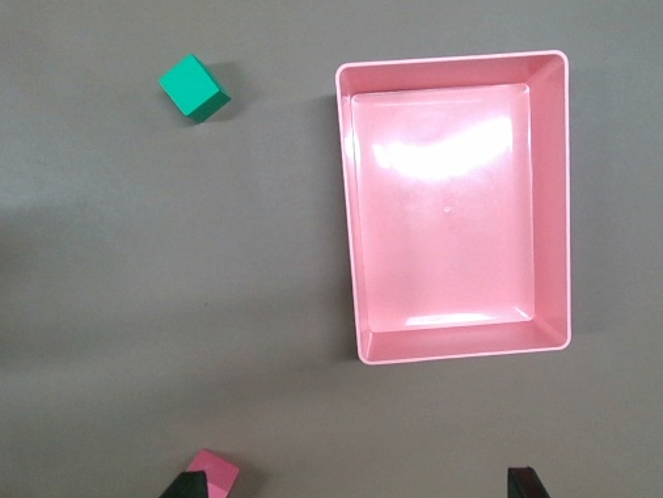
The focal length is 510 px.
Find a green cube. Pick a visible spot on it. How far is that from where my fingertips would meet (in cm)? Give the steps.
Where the fingertips would meet: pixel (358, 476), depth ≈ 16.4 cm
Green cube: pixel (189, 83), depth ≈ 55.8 cm
Ahead = object depth - fingertip depth = 55.8 - 16.4 = 39.4 cm
Right of the fingertips ≈ -21.4 cm
Down from the fingertips ≈ -29.1 cm
Straight-line distance = √(ahead² + right² + down²) = √(39.4² + (-21.4)² + (-29.1)²) = 53.5 cm
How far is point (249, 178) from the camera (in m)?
0.625
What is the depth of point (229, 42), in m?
0.595
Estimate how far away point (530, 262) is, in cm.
65.5
